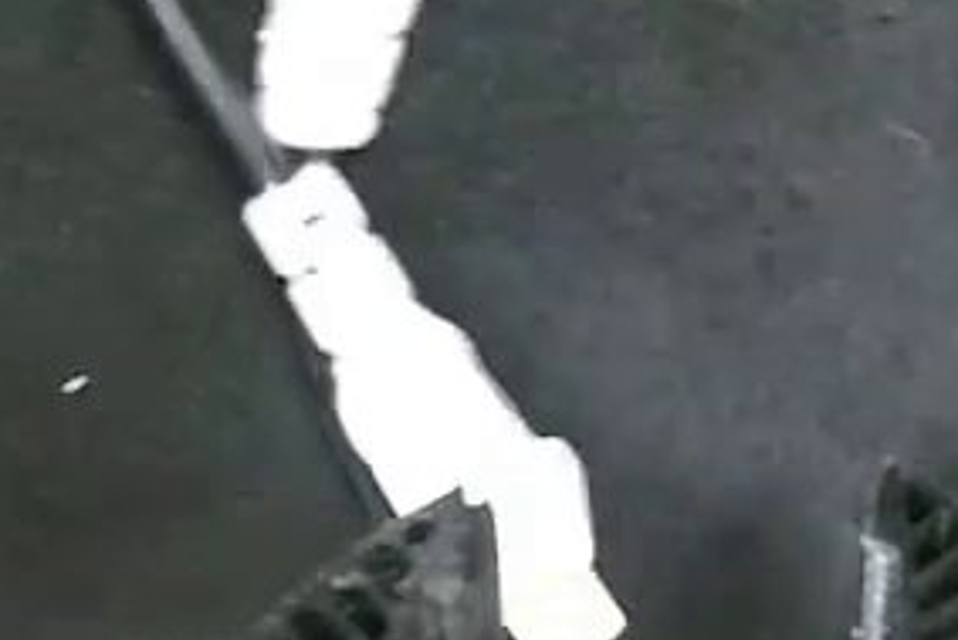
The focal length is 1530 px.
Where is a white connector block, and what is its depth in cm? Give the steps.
Pixel: (428, 421)
Edges: (387, 499), (506, 400)
Span in pixels = sqrt((506 - 387)^2 + (499 - 400)^2) = 155 px
Actual span ≈ 1.5 cm
Distance from the camera = focal length * actual span / span in pixels = 1530 * 1.5 / 155 = 14.8 cm
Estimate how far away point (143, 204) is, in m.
0.134
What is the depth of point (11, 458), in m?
0.144
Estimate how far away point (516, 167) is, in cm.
13.3
